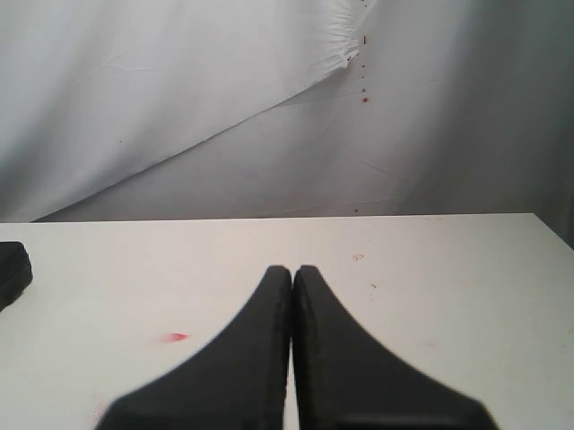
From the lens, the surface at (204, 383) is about 61 mm away.
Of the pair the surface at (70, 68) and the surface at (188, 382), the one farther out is the surface at (70, 68).
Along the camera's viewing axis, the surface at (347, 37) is 849 mm out.
